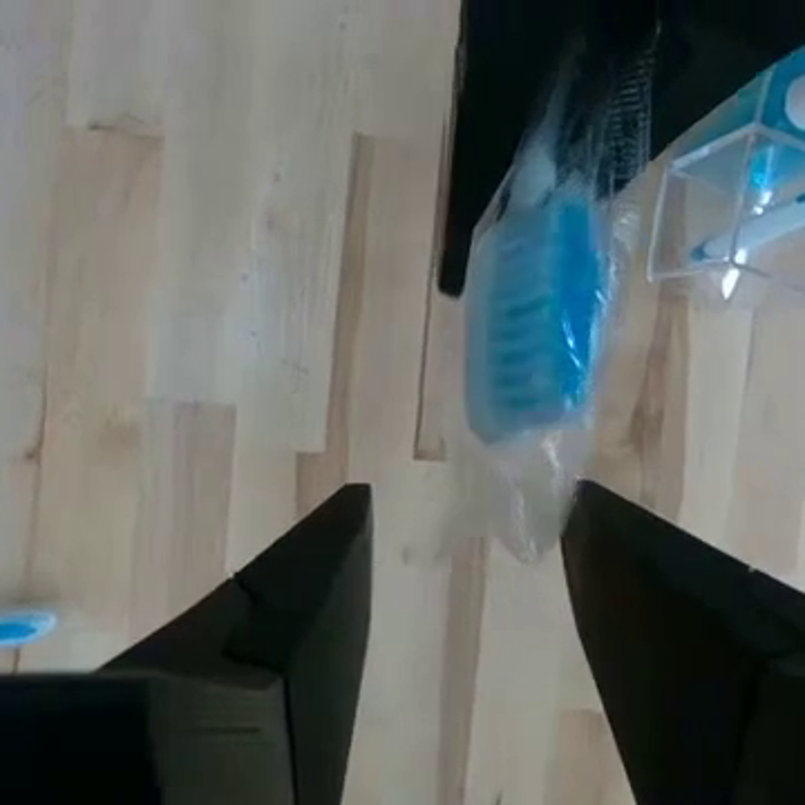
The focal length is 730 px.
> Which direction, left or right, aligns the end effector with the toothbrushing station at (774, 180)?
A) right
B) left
A
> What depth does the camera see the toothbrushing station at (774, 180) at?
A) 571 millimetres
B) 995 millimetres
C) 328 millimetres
C
